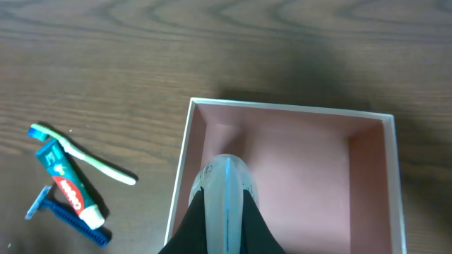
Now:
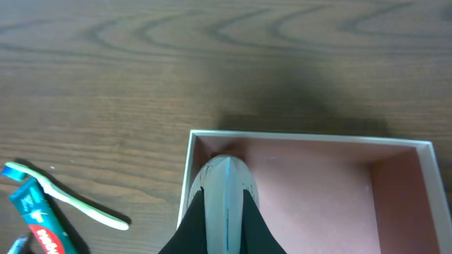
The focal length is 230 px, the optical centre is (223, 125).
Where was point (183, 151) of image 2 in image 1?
[184, 120]
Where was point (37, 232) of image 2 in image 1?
[60, 182]
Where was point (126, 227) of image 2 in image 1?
[134, 182]
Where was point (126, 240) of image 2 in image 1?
[134, 193]
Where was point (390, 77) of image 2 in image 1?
[377, 61]
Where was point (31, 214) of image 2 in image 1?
[54, 168]
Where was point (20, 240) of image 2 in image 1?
[46, 189]
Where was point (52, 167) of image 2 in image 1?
[70, 130]
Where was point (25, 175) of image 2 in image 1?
[47, 136]
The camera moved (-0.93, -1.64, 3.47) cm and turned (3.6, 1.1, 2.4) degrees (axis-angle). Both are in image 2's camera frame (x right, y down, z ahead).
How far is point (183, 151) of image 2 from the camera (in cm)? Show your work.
In image 1: (184, 120)
Lens distortion: small
With the camera's turn undone = (184, 120) rotated by (-3.6, -1.1, -2.4) degrees = (180, 136)
Shift in y = 136 - 151 = -15 px
Pixels from centre = 136 - 125 = 11 px
Depth = (focal length * move down - pixels from centre * move ahead) / shift = (230 * (-1.64) - 11 * 3.47) / (-15) = (-377.2 - 38.17) / (-15) = -415.37 / (-15) = 27.7 cm
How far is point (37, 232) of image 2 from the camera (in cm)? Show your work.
In image 1: (60, 182)
Lens distortion: small
With the camera's turn undone = (60, 182) rotated by (-3.6, -1.1, -2.4) degrees = (53, 206)
Shift in y = 206 - 232 = -26 px
Pixels from centre = 206 - 125 = 81 px
Depth = (focal length * move down - pixels from centre * move ahead) / shift = (230 * (-1.64) - 81 * 3.47) / (-26) = (-377.2 - 281.07) / (-26) = -658.27 / (-26) = 25.3 cm
